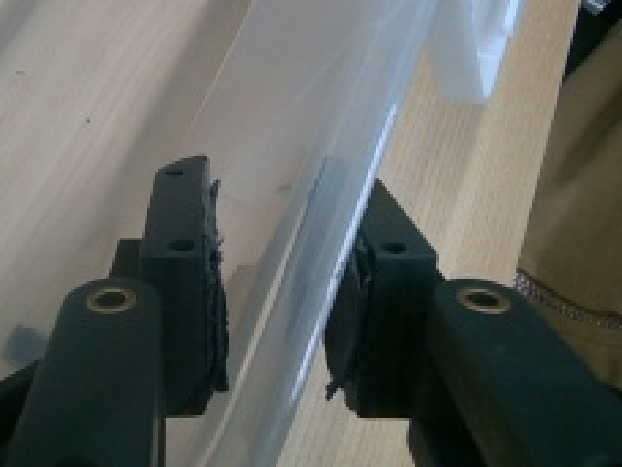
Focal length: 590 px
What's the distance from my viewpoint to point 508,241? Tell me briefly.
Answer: It's roughly 212 mm from the lens.
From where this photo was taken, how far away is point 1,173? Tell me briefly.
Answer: Estimated at 152 mm.
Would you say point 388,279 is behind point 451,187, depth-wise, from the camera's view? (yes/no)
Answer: No.
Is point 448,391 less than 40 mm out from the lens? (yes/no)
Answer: No.
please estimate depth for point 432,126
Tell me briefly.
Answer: 212 mm, roughly.
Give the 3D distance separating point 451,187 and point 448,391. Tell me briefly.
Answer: That's roughly 141 mm.
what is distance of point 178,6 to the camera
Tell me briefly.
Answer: Around 186 mm.
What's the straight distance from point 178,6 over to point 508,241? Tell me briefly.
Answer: It's about 135 mm.
